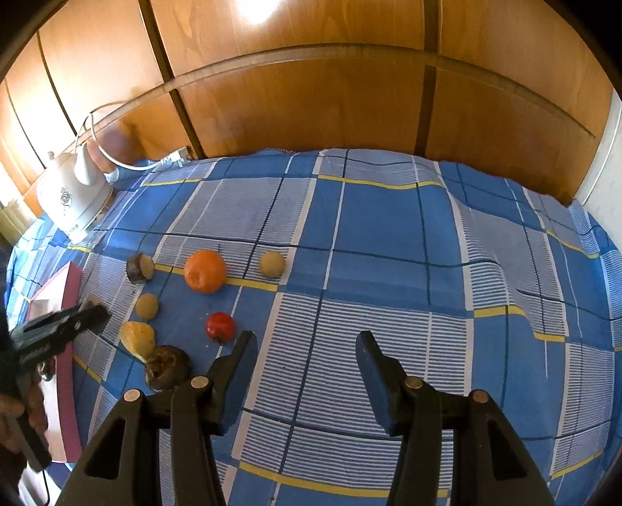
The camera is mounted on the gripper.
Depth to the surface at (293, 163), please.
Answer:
Seen from the camera, the surface at (293, 163) lies at a depth of 0.305m.
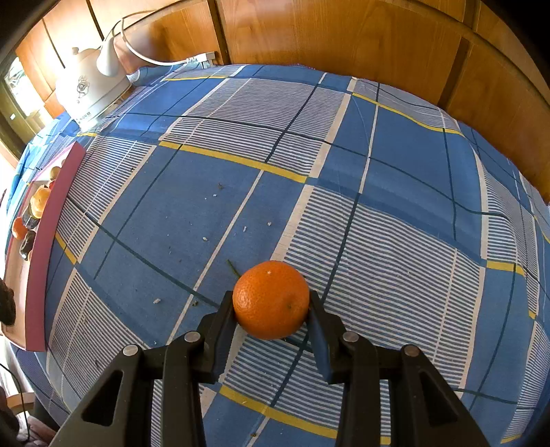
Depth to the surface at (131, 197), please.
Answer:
Seen from the camera, the surface at (131, 197) lies at a depth of 0.168m.
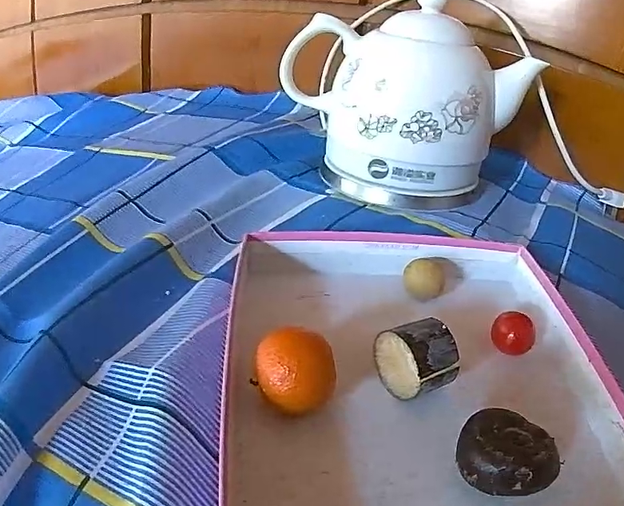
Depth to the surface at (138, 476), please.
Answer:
Seen from the camera, the surface at (138, 476) lies at a depth of 0.177m.
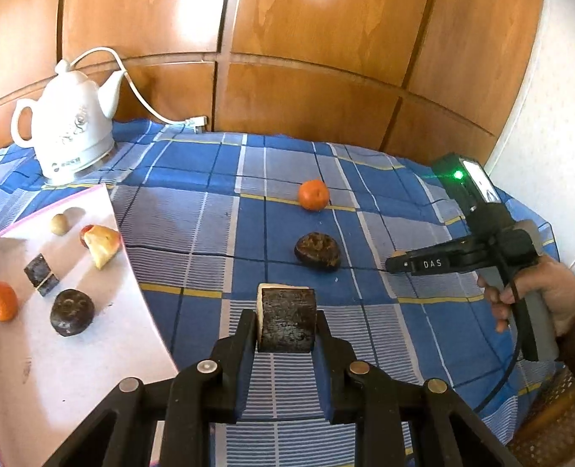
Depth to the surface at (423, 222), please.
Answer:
Seen from the camera, the surface at (423, 222) lies at a depth of 0.388m.
